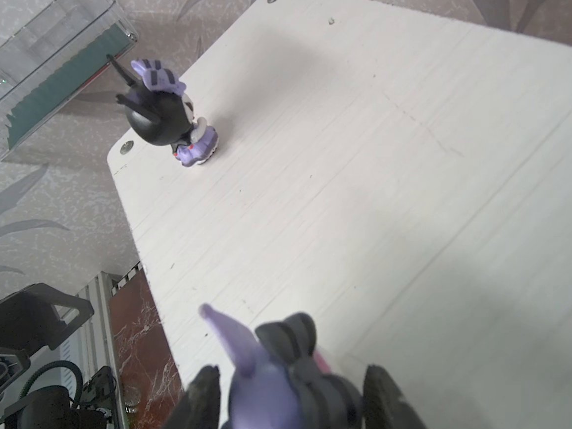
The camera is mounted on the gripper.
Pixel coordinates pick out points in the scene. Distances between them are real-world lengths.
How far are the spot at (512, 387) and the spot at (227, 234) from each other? about 12.2 centimeters
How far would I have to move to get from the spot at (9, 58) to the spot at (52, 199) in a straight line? about 25.2 centimeters
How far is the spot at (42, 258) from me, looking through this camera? about 70.9 centimeters
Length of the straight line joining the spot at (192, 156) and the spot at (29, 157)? about 56.3 centimeters
